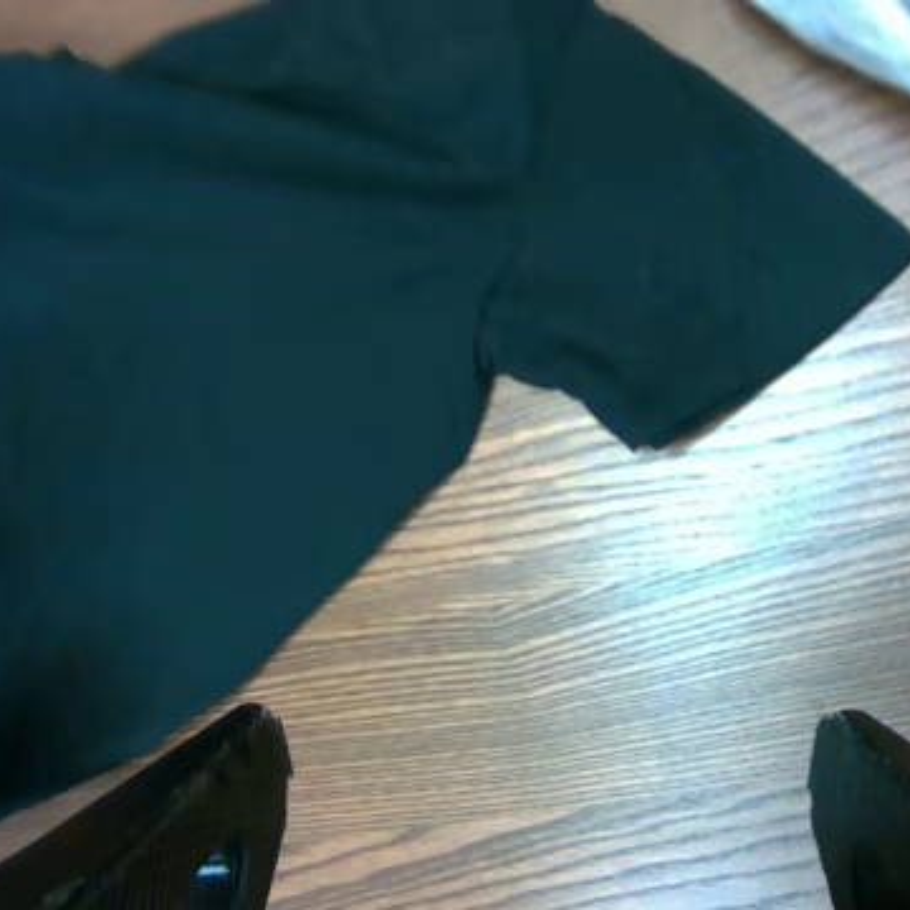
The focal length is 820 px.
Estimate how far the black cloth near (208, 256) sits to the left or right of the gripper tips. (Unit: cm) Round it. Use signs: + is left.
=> 18
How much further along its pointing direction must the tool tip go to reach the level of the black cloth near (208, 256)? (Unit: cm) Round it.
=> 36
